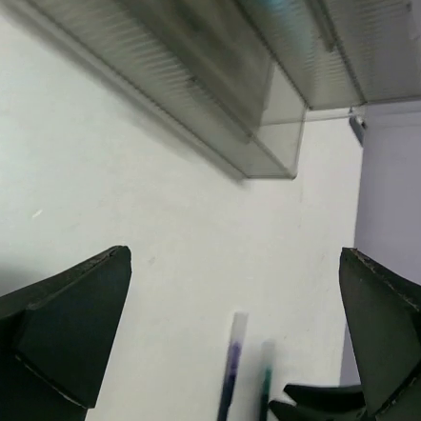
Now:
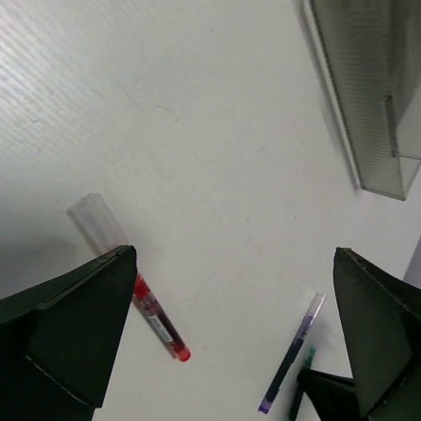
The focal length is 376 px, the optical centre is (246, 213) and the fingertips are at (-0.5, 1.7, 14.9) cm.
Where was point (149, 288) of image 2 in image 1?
out of view
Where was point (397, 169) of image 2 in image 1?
[264, 151]
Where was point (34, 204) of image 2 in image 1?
out of view
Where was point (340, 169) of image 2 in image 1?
[202, 171]
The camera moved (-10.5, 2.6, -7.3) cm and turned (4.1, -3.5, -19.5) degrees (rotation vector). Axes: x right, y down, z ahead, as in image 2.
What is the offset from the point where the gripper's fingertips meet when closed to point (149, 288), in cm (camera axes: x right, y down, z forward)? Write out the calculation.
Match in image 1: out of view, so can't triangulate
Depth ≈ 22.2 cm
Right of the camera = (x - centre x) * depth / focal length = (149 - 246) * 22.2 / 376 = -5.7 cm
Down from the camera = (y - centre y) * depth / focal length = (288 - 213) * 22.2 / 376 = 4.4 cm
Offset = (right, down, depth) - fingertips = (-5.7, 4.4, 22.2) - (-0.5, 1.7, 14.9) = (-5.2, 2.7, 7.3) cm
Between the fingers? no
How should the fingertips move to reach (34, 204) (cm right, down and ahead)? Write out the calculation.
Match in image 1: out of view, so can't triangulate
Depth ≈ 15.7 cm
Right of the camera = (x - centre x) * depth / focal length = (34 - 246) * 15.7 / 376 = -8.9 cm
Down from the camera = (y - centre y) * depth / focal length = (204 - 213) * 15.7 / 376 = -0.4 cm
Offset = (right, down, depth) - fingertips = (-8.9, -0.4, 15.7) - (-0.5, 1.7, 14.9) = (-8.4, -2.1, 0.8) cm
Between the fingers? no
